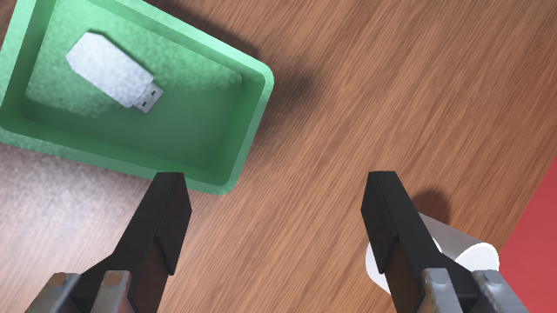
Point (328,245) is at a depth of 293 mm.
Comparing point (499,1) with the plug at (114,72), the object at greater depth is point (499,1).
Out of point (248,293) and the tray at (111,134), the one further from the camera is point (248,293).
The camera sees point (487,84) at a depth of 346 mm.
